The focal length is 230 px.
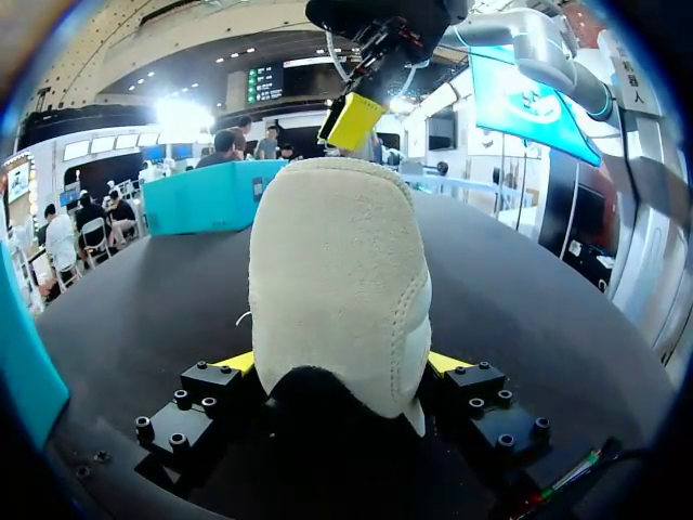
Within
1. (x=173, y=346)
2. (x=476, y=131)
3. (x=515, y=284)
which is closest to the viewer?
(x=173, y=346)

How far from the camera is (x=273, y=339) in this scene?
0.207ft

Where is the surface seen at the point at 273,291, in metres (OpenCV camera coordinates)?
(-0.020, 0.007, 0.062)

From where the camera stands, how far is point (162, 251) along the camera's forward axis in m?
0.33

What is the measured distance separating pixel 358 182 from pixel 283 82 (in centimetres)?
679.5

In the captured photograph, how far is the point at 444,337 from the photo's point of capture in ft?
0.53

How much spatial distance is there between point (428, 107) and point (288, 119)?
3.71 metres

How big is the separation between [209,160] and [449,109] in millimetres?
5466

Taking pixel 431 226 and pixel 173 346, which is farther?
pixel 431 226

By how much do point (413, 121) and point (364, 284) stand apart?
21.827 feet

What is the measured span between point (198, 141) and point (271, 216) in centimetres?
724.2

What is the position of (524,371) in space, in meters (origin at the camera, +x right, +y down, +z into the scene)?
(0.134, 0.078, 0.117)

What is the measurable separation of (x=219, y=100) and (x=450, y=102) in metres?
6.26

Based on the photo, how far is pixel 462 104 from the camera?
146.85 inches

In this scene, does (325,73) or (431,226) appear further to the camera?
(325,73)

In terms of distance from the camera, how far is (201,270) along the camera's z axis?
26.7cm

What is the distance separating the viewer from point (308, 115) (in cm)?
512.8

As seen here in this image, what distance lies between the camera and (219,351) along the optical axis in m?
0.15

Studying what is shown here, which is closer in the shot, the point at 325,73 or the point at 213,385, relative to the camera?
the point at 213,385

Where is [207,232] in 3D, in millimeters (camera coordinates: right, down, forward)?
(-292, -71, 424)

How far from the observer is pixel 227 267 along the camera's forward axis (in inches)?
10.90

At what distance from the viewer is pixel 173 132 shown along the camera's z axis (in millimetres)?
4076

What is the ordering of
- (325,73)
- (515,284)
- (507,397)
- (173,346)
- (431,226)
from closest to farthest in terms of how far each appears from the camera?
(507,397), (173,346), (515,284), (431,226), (325,73)
